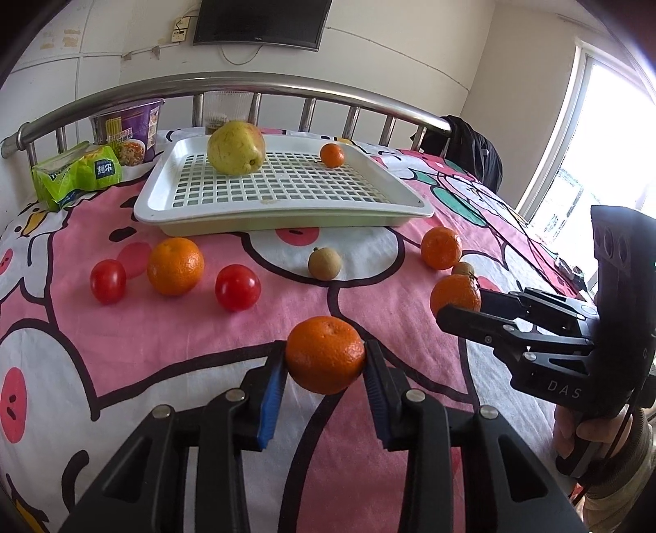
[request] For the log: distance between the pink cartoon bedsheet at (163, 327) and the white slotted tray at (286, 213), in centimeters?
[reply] The distance separating the pink cartoon bedsheet at (163, 327) and the white slotted tray at (286, 213) is roughly 12.6 cm.
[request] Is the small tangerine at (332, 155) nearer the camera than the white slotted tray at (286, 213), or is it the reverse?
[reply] Comparing the small tangerine at (332, 155) with the white slotted tray at (286, 213), the nearer to the camera is the white slotted tray.
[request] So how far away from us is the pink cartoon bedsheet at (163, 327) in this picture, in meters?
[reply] From where the picture was taken, the pink cartoon bedsheet at (163, 327) is about 0.134 m away.
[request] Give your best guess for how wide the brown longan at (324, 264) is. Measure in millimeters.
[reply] From the image, the width of the brown longan at (324, 264) is estimated at 25 mm.
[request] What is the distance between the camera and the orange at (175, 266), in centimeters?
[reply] In camera coordinates, the orange at (175, 266) has a depth of 13.8 cm.
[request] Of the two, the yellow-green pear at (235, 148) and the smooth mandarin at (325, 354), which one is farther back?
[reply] Ranking the yellow-green pear at (235, 148) and the smooth mandarin at (325, 354) by depth, the farther comes out as the yellow-green pear.
